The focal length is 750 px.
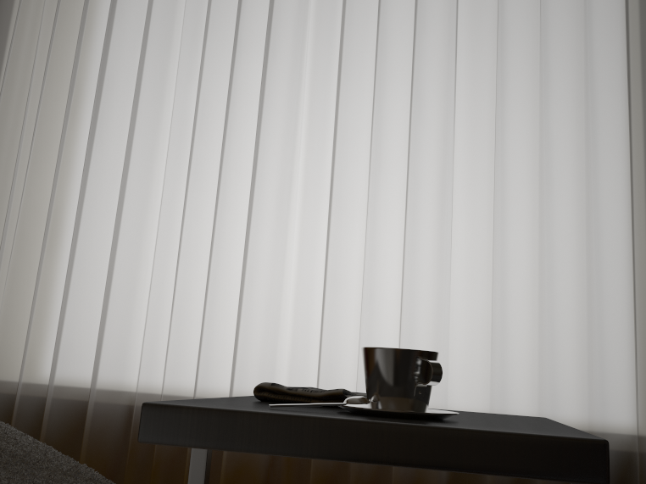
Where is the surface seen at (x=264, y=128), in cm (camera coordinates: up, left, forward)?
(32, 17, 211)

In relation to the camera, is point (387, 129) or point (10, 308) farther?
point (10, 308)

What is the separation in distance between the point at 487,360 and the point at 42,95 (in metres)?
1.60

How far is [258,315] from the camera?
6.63 ft

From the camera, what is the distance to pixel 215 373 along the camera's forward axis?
2042 mm

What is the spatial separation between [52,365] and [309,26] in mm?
1233

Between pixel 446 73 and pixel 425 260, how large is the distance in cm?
51

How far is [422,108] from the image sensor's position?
1.98m

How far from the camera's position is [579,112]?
1.87 m

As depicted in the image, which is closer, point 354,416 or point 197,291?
point 354,416

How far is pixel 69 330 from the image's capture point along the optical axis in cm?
219

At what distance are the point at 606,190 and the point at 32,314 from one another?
5.36 feet

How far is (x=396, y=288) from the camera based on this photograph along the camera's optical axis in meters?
1.95

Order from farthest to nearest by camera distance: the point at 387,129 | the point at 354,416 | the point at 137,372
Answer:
the point at 137,372 > the point at 387,129 > the point at 354,416

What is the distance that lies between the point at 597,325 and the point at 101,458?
1337 mm

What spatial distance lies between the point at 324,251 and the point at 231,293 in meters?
0.29

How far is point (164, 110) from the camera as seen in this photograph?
7.46 feet

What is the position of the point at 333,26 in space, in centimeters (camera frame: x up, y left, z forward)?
(62, -3, 213)

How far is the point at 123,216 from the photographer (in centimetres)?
220

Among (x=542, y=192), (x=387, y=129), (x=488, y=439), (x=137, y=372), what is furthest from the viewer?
(x=137, y=372)

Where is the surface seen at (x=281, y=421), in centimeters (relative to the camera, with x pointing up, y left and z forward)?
(-19, 5, 82)

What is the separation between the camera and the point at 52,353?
7.33ft
